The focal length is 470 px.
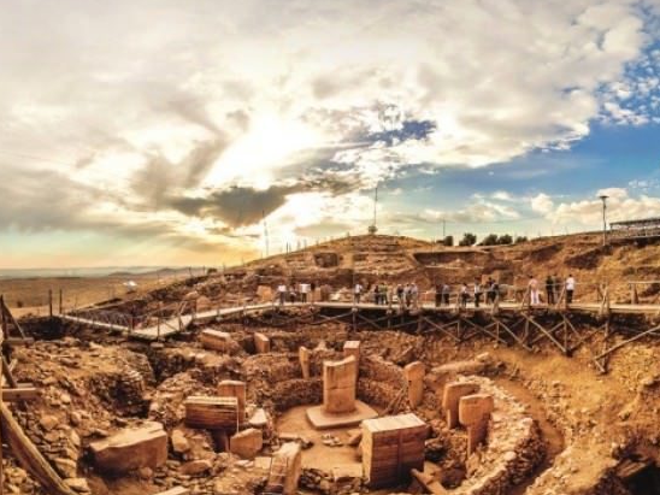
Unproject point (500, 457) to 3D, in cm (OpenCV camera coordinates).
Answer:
(407, 500, 1115)

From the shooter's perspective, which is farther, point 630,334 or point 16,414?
point 630,334

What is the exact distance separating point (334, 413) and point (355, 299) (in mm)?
7110

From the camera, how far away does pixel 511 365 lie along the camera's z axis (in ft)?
54.0

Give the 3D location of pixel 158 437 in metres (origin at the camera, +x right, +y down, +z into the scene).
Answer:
(-3.30, 3.68, 9.29)

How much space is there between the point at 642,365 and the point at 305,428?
34.9 feet

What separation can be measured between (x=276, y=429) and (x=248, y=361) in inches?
118

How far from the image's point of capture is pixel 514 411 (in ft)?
42.7

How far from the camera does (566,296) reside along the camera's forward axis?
1567 centimetres

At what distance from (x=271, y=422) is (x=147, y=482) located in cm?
678

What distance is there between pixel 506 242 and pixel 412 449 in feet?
134

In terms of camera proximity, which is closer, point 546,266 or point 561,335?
point 561,335

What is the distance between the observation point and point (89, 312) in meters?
23.5

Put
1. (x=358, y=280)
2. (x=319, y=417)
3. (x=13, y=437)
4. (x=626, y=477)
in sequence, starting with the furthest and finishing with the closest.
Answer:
1. (x=358, y=280)
2. (x=319, y=417)
3. (x=626, y=477)
4. (x=13, y=437)

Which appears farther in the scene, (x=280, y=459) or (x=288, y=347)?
(x=288, y=347)

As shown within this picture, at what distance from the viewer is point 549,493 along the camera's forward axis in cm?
918

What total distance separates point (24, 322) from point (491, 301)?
22.2 meters

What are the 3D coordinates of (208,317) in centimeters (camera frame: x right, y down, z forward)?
(-537, 312, 2139)

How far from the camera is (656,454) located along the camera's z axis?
10.4 metres

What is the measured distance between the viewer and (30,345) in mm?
13429

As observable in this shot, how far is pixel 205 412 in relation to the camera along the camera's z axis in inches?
466

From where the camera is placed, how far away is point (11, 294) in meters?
45.1

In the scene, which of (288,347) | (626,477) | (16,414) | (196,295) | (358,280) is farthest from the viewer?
(358,280)
